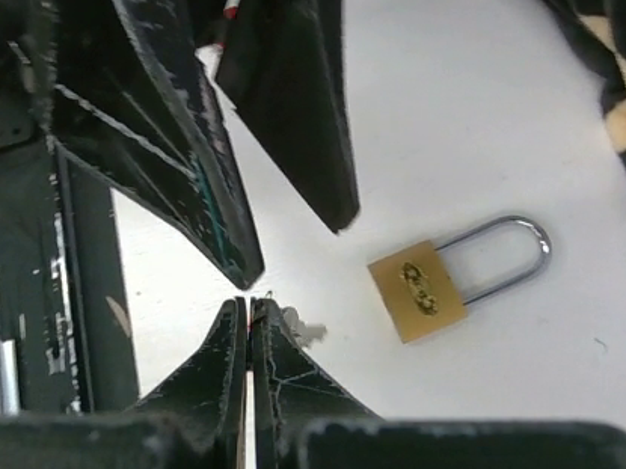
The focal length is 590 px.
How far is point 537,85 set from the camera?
17.01 inches

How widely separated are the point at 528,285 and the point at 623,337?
0.063m

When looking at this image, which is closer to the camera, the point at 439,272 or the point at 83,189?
the point at 439,272

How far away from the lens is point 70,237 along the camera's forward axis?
17.30 inches

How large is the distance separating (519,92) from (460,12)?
77 mm

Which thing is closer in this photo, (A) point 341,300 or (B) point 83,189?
(A) point 341,300

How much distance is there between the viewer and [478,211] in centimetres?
41.4

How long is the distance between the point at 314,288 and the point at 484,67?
0.203 metres

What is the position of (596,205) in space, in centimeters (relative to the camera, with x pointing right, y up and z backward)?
(18.7, 1.9, -40.7)

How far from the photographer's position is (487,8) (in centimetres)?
45.1

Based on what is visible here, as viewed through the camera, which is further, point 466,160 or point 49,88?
point 466,160

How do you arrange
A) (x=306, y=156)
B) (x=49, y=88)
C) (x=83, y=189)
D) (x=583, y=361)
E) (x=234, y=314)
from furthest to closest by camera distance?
(x=83, y=189) > (x=583, y=361) > (x=306, y=156) > (x=49, y=88) > (x=234, y=314)

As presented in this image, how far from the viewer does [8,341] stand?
42.1cm

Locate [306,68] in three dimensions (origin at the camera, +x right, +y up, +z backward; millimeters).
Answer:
(-2, 50, -178)

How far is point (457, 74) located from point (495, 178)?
0.083 metres

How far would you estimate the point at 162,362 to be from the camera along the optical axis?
40.9 centimetres

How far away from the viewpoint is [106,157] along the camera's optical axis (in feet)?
0.574

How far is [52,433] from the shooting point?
0.033 meters

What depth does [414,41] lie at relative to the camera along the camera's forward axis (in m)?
0.450

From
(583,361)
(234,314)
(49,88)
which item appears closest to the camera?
(234,314)

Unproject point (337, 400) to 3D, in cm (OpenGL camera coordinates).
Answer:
(0.3, -2.4, -8.4)

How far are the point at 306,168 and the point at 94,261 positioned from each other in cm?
29.2

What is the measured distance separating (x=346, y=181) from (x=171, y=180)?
0.055m
